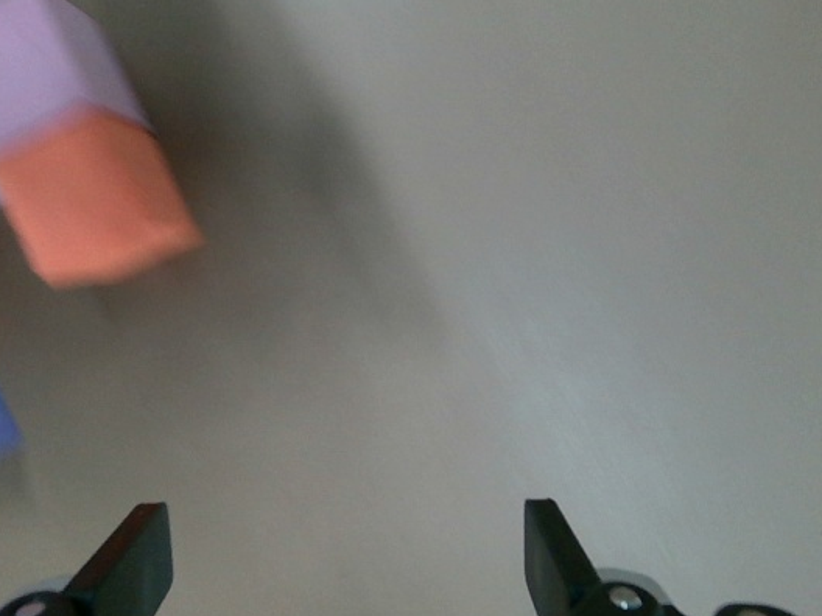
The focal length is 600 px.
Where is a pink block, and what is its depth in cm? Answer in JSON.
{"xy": [16, 56], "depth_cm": 26.8}
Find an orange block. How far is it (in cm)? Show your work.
Position in the image: (95, 209)
Edges: (18, 235), (167, 165)
Apparent span = √((167 − 18)² + (235 − 165)²) = 165 px
Actual span ≈ 7.7 cm
Depth = focal length × actual span / apparent span = 600 × 7.7 / 165 = 28.0 cm
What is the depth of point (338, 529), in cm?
34.2
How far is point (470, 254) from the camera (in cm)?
32.4
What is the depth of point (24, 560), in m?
0.352
